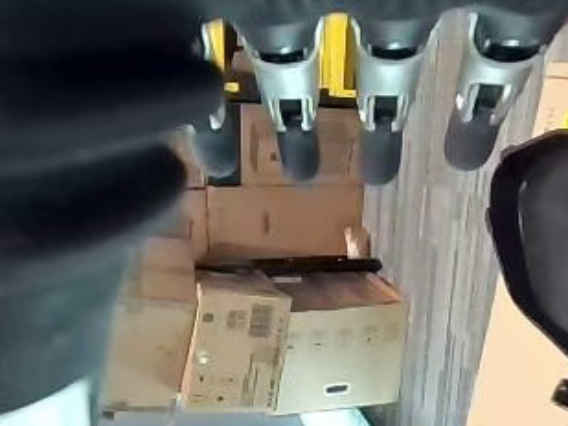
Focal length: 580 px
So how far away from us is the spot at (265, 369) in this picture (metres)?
1.534
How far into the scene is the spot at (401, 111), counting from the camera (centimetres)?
17.3
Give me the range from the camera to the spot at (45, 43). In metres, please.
0.056
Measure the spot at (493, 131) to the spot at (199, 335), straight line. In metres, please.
1.389
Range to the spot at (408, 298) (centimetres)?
159.8
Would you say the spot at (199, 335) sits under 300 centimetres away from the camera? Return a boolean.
true
